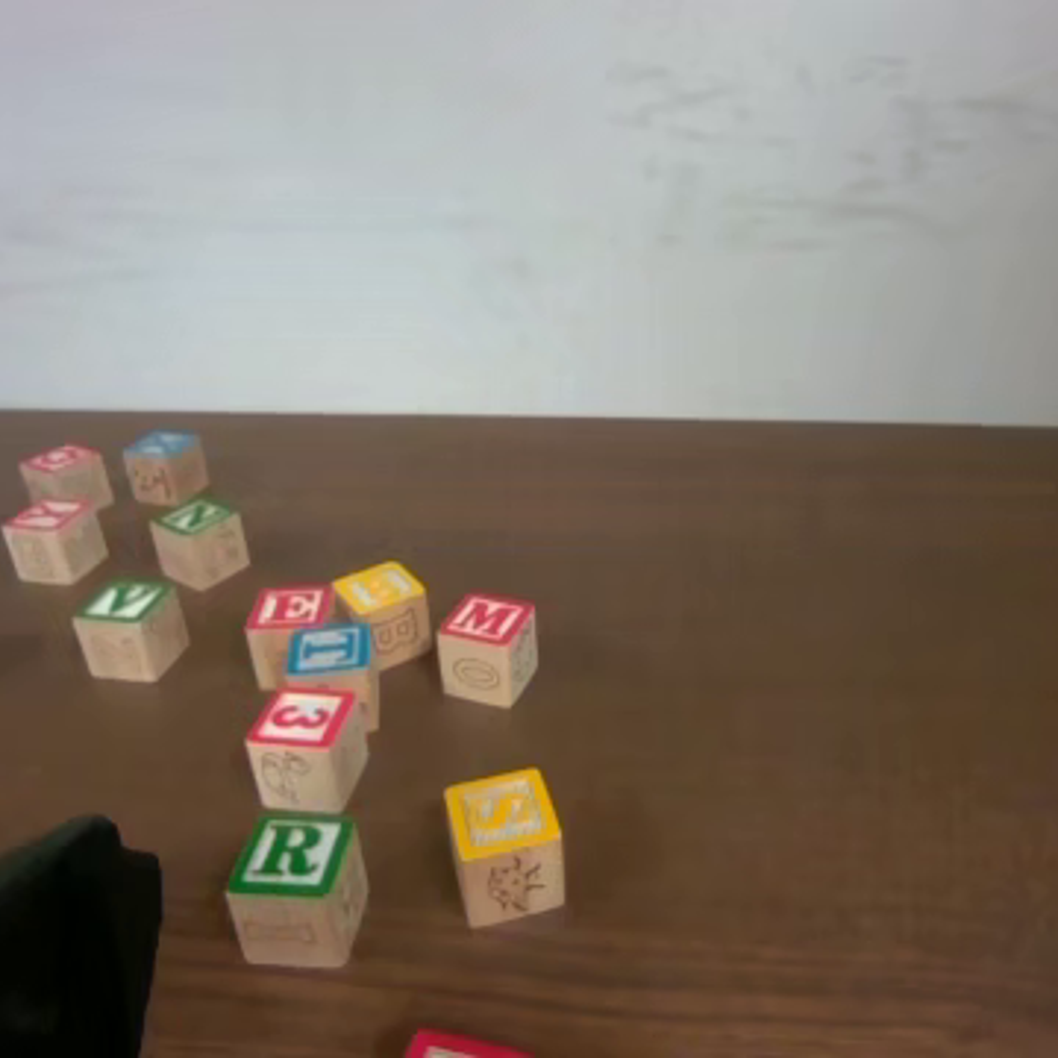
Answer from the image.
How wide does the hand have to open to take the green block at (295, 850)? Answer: Approximately 3.0 centimetres.
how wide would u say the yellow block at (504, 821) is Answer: Approximately 3.1 centimetres.
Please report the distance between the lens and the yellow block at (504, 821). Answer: Approximately 28.6 centimetres.
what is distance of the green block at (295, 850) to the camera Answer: Approximately 27.7 centimetres.
